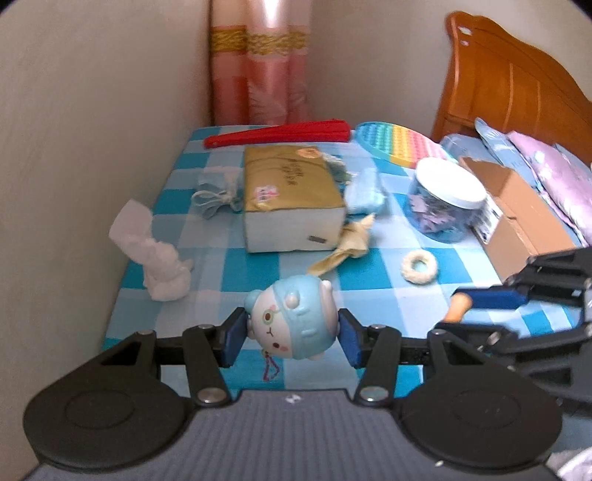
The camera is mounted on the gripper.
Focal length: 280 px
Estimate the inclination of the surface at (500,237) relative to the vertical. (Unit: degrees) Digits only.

2

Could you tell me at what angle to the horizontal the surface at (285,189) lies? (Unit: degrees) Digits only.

1

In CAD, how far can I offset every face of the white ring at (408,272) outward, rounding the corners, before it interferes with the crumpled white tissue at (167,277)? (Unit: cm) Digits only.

20.1

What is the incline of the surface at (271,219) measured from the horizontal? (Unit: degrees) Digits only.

89

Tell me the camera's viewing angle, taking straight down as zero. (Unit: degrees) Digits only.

46

